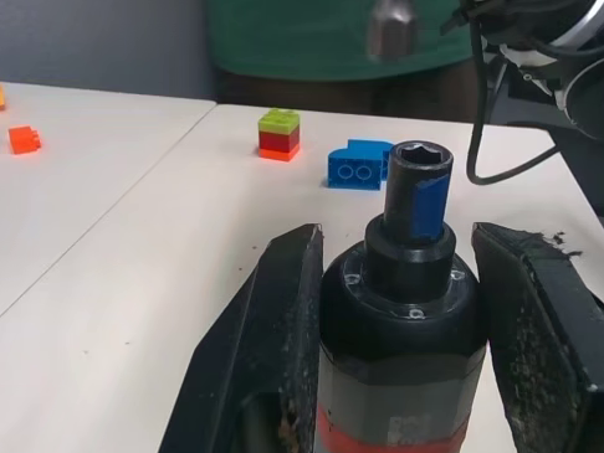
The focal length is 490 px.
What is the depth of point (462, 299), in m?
0.08
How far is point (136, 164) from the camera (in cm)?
46.2
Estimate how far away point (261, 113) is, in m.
0.59
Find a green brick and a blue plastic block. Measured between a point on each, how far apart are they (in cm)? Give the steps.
Green brick: at (279, 122), depth ≈ 46.6 cm
Blue plastic block: at (353, 168), depth ≈ 42.2 cm
Difference in the image plane ≈ 8.5 cm
Depth difference = 46.6 - 42.2 = 4.4 cm
Straight-line distance = √(difference in the image plane² + depth difference²) = √(8.5² + 4.4²) = 9.6 cm
